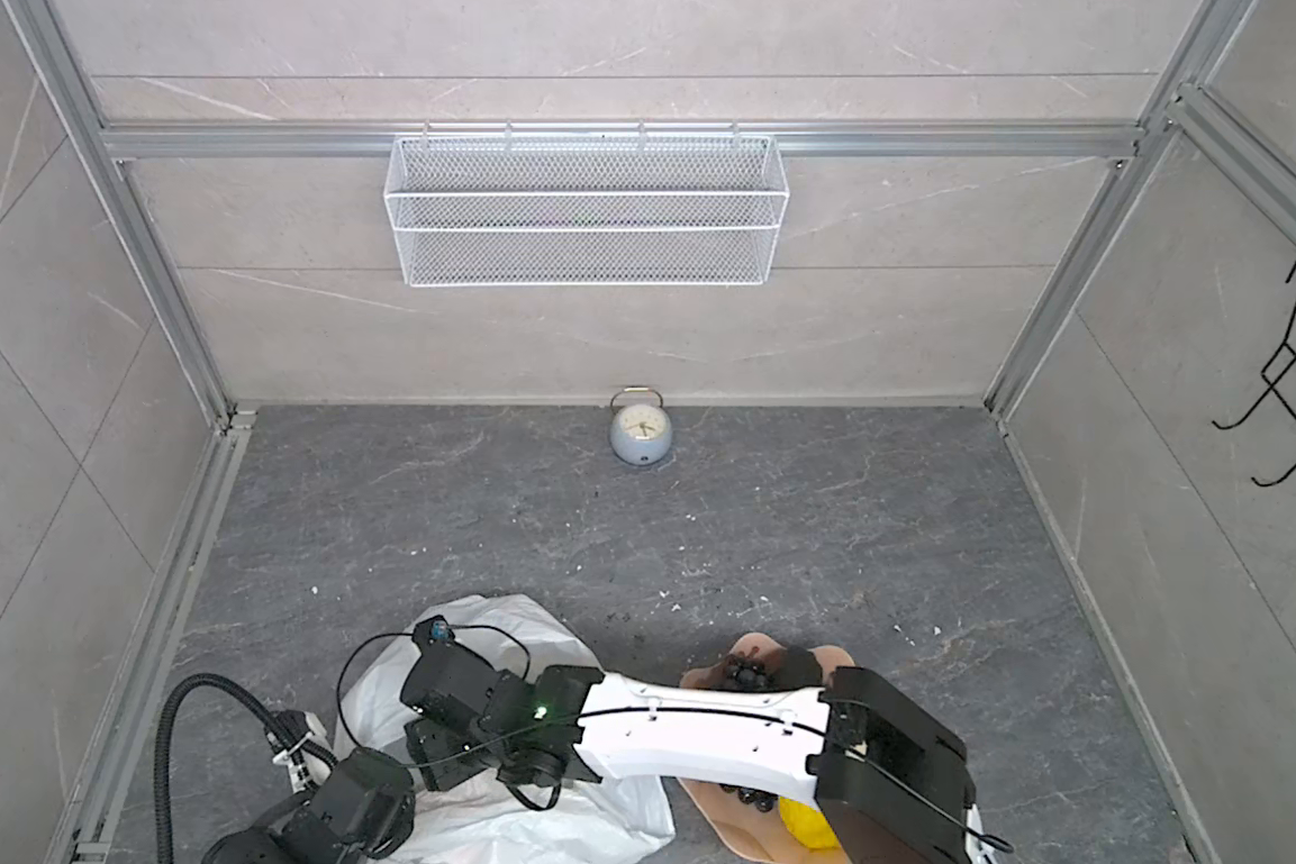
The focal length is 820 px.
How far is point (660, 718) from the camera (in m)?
0.563
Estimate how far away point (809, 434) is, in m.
1.199
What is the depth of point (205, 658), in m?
0.973
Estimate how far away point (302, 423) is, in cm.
121.7
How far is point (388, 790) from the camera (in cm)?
62.7
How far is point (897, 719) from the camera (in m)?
0.511
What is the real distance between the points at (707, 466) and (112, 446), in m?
0.767
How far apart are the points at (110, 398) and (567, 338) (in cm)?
59.1
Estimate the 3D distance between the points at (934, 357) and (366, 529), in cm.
85.2
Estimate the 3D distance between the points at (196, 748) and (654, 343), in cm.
77.3
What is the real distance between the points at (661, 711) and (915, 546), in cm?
63.9
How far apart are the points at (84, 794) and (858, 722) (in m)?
0.847
